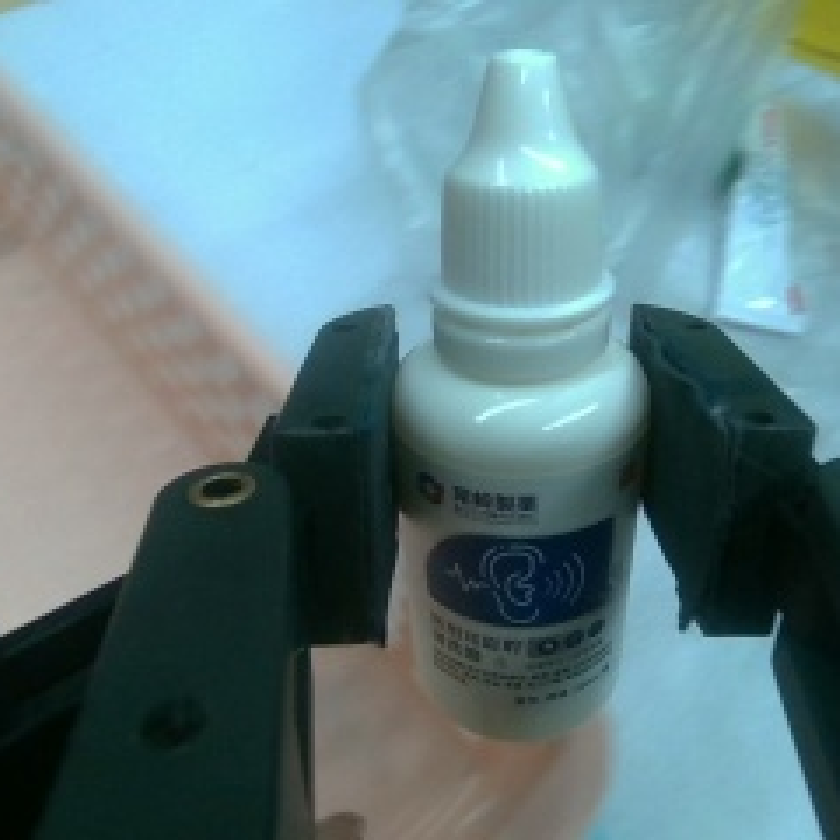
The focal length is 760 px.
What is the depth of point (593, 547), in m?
0.099
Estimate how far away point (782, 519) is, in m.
0.082
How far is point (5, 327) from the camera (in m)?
0.250
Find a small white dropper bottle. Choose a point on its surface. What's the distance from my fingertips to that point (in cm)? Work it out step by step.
Where the fingertips would meet: at (506, 387), depth ~ 10.8 cm
Small white dropper bottle: at (519, 474), depth ~ 9.3 cm
Ahead = object depth - fingertip depth = 9.3 - 10.8 = -1.5 cm
Right of the fingertips ~ 0.1 cm
Down from the fingertips ~ 1.1 cm
Distance = sqrt(ahead**2 + right**2 + down**2) = sqrt((-1.5)**2 + 0.1**2 + 1.1**2) = 1.9 cm
